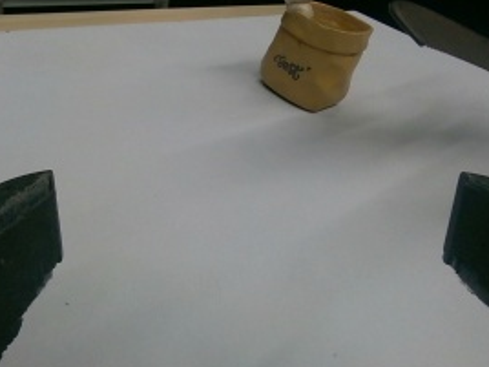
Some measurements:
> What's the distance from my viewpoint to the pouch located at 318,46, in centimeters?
It's about 32.8 centimeters away.
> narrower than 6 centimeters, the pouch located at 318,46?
No
